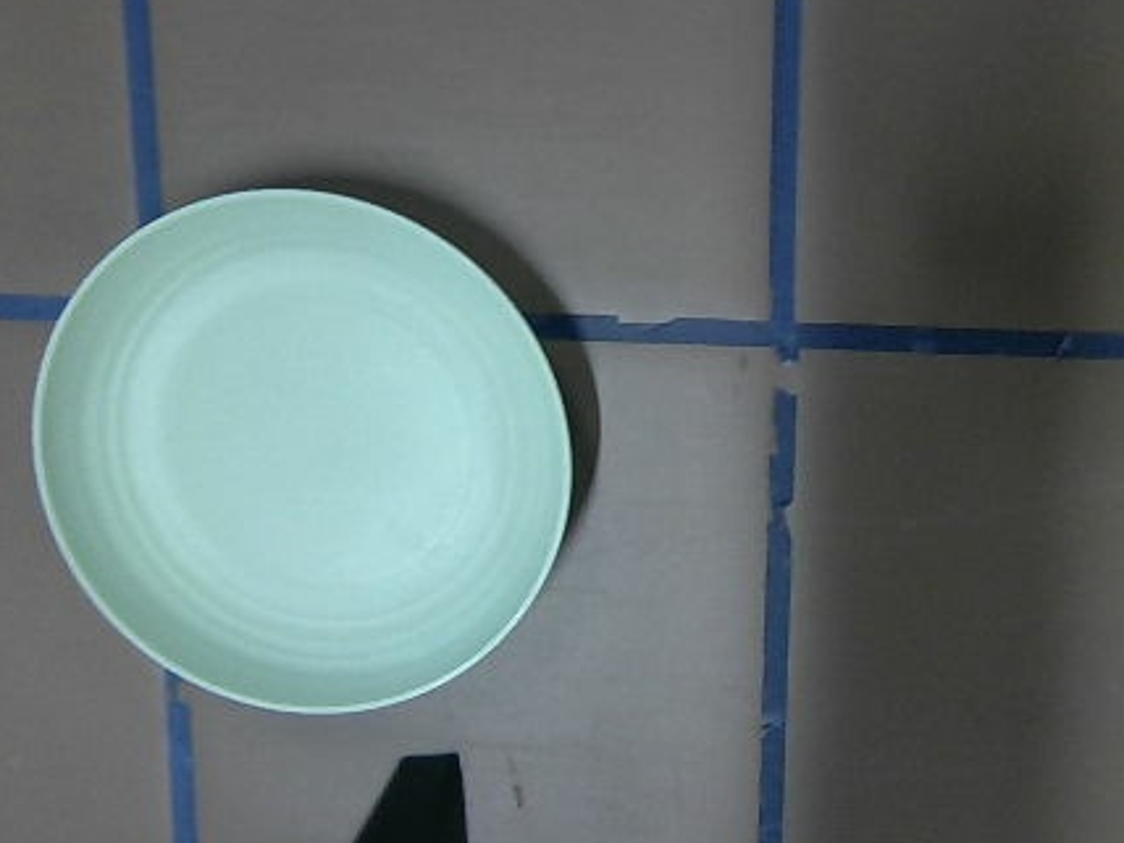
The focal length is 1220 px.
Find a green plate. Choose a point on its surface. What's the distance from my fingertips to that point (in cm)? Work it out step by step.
Where the fingertips would meet: at (828, 783), depth ≈ 16.0 cm
Green plate: at (303, 439), depth ≈ 47.4 cm
Ahead = object depth − fingertip depth = 47.4 − 16.0 = 31.4 cm
Right of the fingertips ≈ -18.0 cm
Down from the fingertips ≈ -2.1 cm
Distance = √(ahead² + right² + down²) = √(31.4² + (-18.0)² + (-2.1)²) = 36.3 cm
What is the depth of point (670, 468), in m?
0.48
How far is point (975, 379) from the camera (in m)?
0.47
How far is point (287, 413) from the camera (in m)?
0.47
